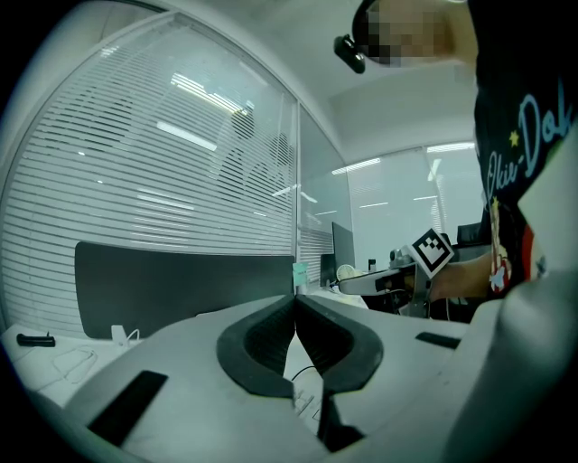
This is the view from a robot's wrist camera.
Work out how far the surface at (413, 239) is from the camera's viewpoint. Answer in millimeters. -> 1298 millimeters
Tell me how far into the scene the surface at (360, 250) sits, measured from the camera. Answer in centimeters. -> 167.7 centimeters
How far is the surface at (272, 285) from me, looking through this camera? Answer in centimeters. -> 55.7 centimeters
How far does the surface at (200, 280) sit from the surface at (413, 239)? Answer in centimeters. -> 196.3 centimeters
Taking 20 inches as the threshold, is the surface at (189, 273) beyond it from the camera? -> no
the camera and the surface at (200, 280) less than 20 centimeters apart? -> no
